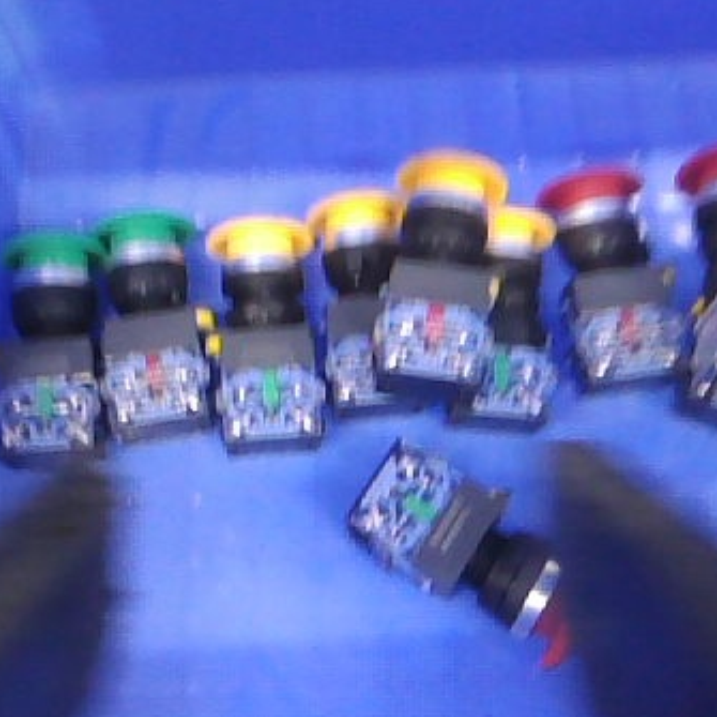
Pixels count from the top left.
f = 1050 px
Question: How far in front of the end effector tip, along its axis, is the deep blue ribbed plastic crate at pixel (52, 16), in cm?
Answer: 27.6

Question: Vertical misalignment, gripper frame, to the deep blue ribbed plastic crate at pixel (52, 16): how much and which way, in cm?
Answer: up: 2.9

